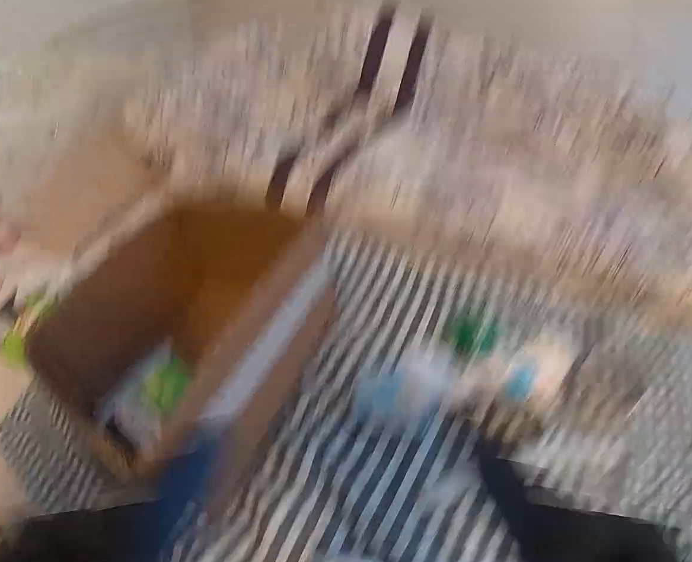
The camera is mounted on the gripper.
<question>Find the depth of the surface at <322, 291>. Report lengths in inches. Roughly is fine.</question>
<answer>I'd estimate 14 in.</answer>
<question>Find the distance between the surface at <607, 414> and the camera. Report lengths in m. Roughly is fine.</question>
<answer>0.29 m, roughly.</answer>
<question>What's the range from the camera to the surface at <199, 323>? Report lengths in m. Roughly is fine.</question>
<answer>The surface at <199, 323> sits about 0.44 m away.</answer>
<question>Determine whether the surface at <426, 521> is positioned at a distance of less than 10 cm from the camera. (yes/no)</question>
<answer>no</answer>
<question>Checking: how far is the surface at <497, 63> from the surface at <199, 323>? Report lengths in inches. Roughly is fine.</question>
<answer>The distance is about 32 in.</answer>
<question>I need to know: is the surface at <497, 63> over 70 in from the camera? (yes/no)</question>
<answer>no</answer>
